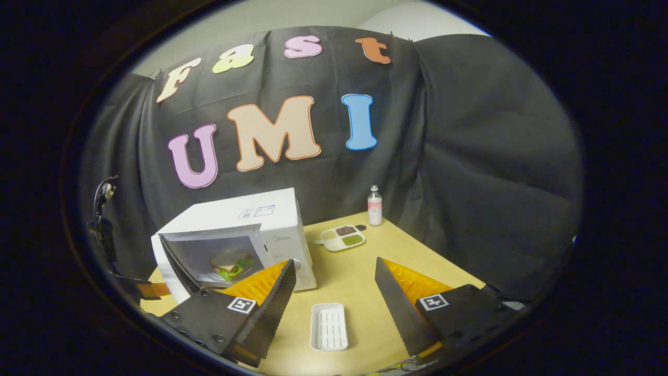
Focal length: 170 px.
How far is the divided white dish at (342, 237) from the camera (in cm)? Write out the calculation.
Physical size ≈ 16.8 cm
Edge pixels: (320, 243), (362, 232)
Size in pixels = √((362 − 320)² + (243 − 232)²) = 43 px
Depth = focal length × physical size / size in pixels = 170 × 16.8 / 43 = 66.4 cm
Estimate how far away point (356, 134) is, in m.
0.698
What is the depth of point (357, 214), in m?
0.824
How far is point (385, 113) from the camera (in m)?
0.705
